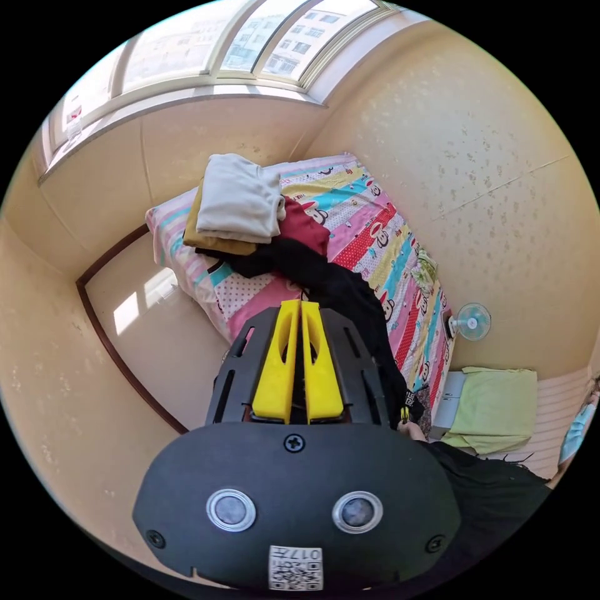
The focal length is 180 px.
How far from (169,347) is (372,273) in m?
1.333

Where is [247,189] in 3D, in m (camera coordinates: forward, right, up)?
(0.432, -0.160, 0.338)

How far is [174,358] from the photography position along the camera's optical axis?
36.17 inches

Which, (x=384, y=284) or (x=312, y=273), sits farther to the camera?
(x=384, y=284)

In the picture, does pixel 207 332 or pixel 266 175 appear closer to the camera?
pixel 266 175

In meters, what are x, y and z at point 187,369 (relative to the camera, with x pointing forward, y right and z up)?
(0.947, -0.739, -0.403)

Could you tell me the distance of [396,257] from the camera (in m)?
1.149

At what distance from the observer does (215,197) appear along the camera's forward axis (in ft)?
1.281

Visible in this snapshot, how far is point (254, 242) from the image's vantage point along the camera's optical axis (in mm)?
505

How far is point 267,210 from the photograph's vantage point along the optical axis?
1.503 ft

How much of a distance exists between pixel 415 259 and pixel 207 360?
5.895 ft

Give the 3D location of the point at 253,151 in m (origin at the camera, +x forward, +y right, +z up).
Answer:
(1.074, -0.405, 1.264)

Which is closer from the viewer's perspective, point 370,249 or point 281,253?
point 281,253

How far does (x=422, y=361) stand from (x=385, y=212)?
1.195 meters

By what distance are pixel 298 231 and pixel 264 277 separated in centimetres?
22.5

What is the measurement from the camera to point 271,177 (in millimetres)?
492

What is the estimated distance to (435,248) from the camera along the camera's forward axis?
1.342 m

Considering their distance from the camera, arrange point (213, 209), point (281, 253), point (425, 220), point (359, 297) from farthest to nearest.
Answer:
point (425, 220) > point (359, 297) > point (281, 253) > point (213, 209)

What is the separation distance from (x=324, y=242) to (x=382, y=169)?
1250 mm

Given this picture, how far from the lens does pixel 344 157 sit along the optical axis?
118.9 cm

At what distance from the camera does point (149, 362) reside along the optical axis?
828 millimetres

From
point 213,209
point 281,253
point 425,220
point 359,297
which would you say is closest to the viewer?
point 213,209

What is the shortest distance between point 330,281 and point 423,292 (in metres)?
1.044
